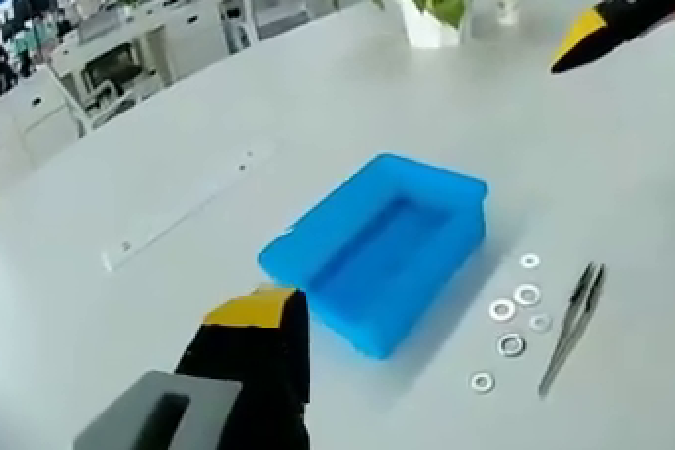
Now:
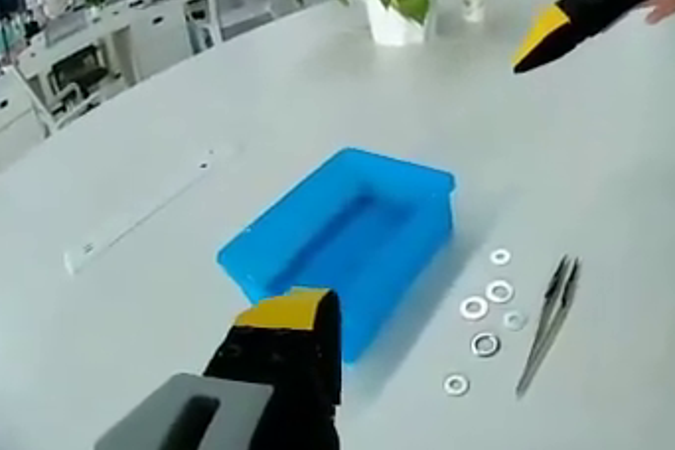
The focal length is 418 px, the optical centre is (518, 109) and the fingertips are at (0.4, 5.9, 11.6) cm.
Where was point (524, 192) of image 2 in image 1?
[555, 198]
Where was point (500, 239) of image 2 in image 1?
[530, 244]
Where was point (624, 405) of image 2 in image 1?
[642, 406]
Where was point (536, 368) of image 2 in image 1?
[558, 368]
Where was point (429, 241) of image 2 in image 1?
[461, 245]
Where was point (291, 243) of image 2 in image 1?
[329, 245]
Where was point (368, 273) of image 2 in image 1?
[403, 275]
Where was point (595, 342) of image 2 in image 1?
[620, 345]
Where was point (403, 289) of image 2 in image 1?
[435, 290]
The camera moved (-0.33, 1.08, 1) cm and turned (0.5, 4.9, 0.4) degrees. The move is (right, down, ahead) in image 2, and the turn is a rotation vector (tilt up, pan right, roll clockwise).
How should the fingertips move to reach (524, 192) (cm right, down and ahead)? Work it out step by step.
Same point in image 1: (555, 198)
Lens distortion: small
Without the rotation = (555, 198) rotated by (-0.5, -4.9, -0.4) degrees = (520, 201)
Shift in y = 201 - 192 = 9 px, too small to triangulate
Depth ≈ 38.4 cm
Right of the camera = (x - centre x) × depth / focal length = (524 - 518) × 38.4 / 418 = 0.6 cm
Down from the camera = (y - centre y) × depth / focal length = (192 - 109) × 38.4 / 418 = 7.6 cm
From the fingertips = (right, down, depth) - fingertips = (0.6, 7.6, 38.4) - (0.4, 5.9, 11.6) = (0.2, 1.7, 26.8) cm
Between the fingers? no
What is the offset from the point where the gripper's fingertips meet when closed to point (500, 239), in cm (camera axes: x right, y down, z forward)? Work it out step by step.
Same point in image 1: (530, 244)
Lens distortion: small
Without the rotation = (530, 244) rotated by (-0.5, -4.9, -0.4) degrees = (495, 248)
Shift in y = 248 - 239 = 9 px, too small to triangulate
Depth ≈ 33.0 cm
Right of the camera ≈ -1.5 cm
Down from the camera ≈ 10.7 cm
From the fingertips = (right, down, depth) - fingertips = (-1.5, 10.7, 33.0) - (0.4, 5.9, 11.6) = (-1.9, 4.8, 21.4) cm
Between the fingers? no
